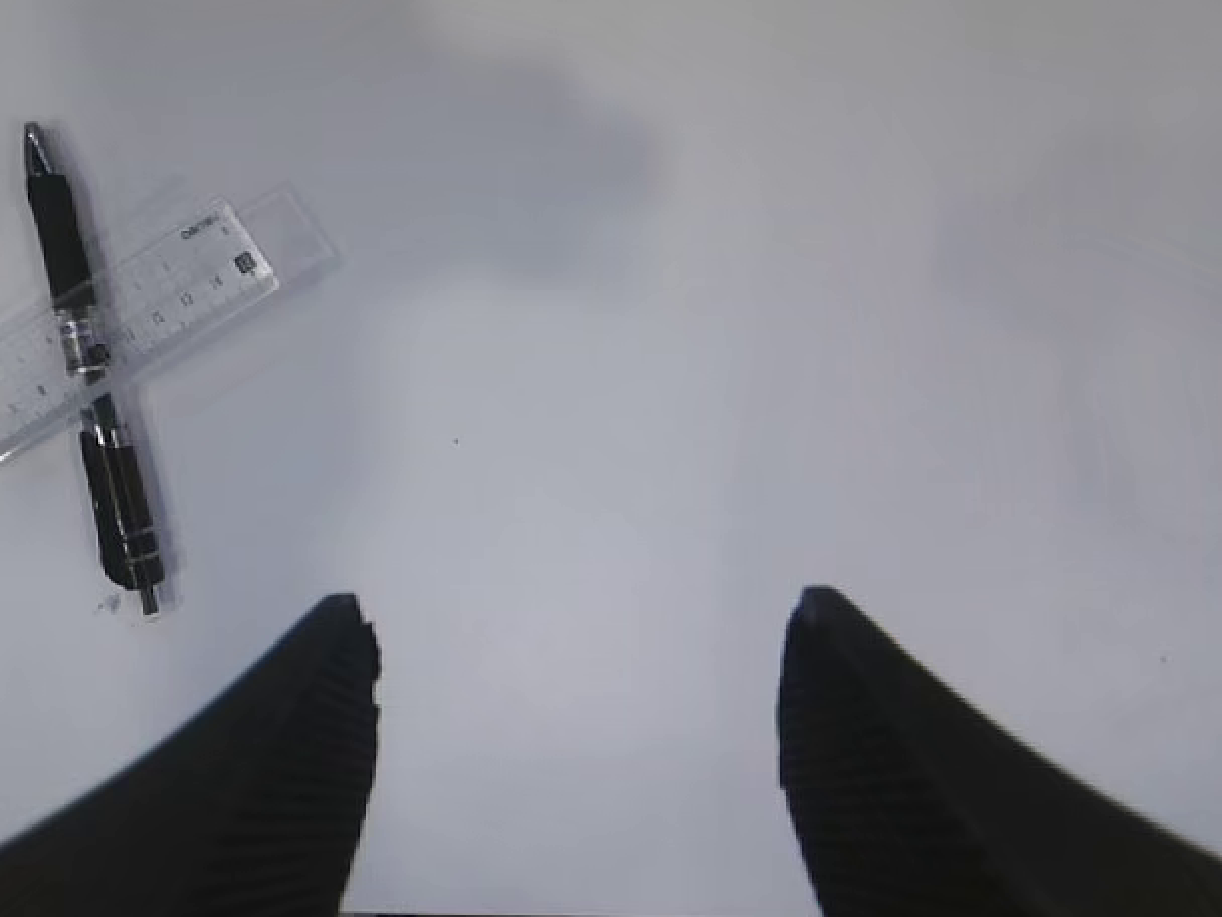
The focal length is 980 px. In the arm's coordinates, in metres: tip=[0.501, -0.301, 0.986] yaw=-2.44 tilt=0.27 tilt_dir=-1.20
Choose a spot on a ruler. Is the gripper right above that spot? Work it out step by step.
Ruler: at (5, 395)
Spot straight below the gripper: (506, 386)
Gap right in the picture ≈ -0.145 m
Gap up in the picture ≈ 0.002 m
Picture right, in the arm's axes = (cos(yaw), sin(yaw)) = (cos(-2.44), sin(-2.44)) = (-0.764, -0.645)
Picture up, in the arm's axes = (-sin(yaw), cos(yaw)) = (0.645, -0.764)
Move = gap right × picture right + gap up × picture up = -0.145 × (-0.764, -0.645) + 0.002 × (0.645, -0.764) = (0.112, 0.092) m
Goal = tip + move = (0.501, -0.301) + (0.112, 0.092) = (0.613, -0.209) m
Distance to move = √(0.112² + 0.092²) = 0.145 m
Lined up (within 0.02 m)? 0.145 ≥ 0.02, so no
